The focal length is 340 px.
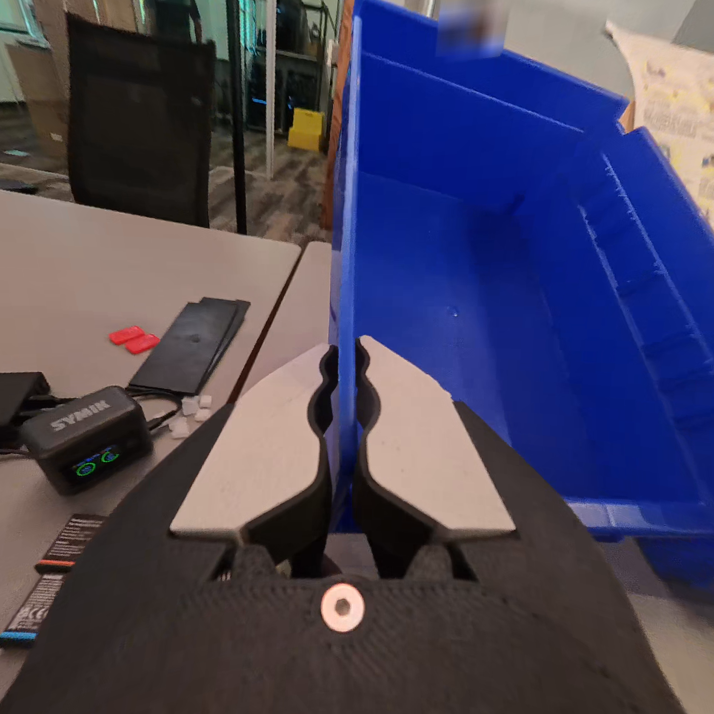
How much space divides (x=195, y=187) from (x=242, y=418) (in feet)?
3.316

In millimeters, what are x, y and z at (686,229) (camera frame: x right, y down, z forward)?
(191, -74, 211)

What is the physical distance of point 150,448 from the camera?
30.7 centimetres

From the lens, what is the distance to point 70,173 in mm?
966

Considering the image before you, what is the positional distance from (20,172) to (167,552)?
4020 millimetres

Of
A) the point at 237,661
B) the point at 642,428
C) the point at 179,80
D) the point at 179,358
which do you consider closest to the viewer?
the point at 237,661

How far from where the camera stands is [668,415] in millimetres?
198

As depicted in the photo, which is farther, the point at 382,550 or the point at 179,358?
the point at 179,358

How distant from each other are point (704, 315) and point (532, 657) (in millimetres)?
231

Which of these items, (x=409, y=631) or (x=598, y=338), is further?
(x=598, y=338)

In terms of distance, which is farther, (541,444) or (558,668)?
(541,444)

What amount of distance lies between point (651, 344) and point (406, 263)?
162mm

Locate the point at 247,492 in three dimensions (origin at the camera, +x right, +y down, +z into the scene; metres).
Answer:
(-0.023, 0.028, 0.068)

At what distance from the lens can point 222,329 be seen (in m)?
0.469

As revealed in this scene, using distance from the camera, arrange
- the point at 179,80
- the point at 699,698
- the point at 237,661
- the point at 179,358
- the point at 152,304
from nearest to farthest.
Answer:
the point at 237,661
the point at 699,698
the point at 179,358
the point at 152,304
the point at 179,80

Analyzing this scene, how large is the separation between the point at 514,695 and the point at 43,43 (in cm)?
473.7

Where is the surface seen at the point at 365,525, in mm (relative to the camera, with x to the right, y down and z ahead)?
(1, 37, 73)

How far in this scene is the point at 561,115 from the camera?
273mm

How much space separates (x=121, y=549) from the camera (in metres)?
0.057

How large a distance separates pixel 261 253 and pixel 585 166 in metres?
0.564

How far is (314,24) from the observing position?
4.925 metres

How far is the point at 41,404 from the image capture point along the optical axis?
1.041 feet

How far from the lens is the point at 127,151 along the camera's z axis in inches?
36.09
